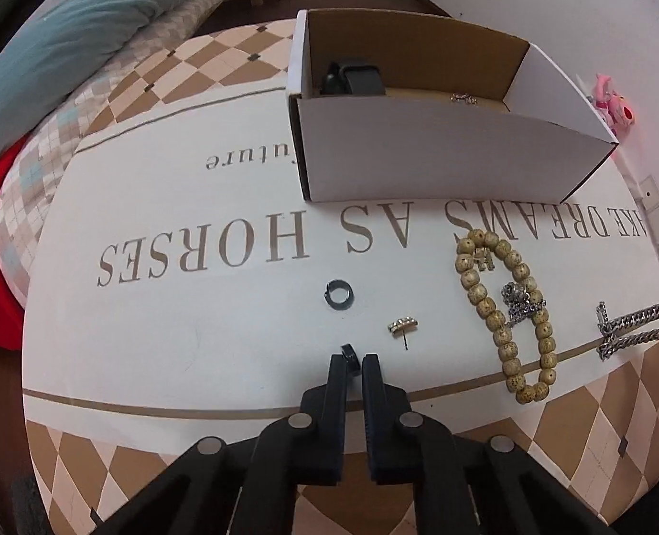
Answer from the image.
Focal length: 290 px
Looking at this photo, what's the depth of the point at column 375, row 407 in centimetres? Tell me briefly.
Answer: Depth: 8.5 cm.
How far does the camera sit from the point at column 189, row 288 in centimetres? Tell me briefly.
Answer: 14.4 cm.
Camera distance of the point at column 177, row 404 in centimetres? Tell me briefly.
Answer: Close to 12.1 cm.
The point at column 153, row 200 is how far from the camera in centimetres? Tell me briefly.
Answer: Roughly 16.8 cm.
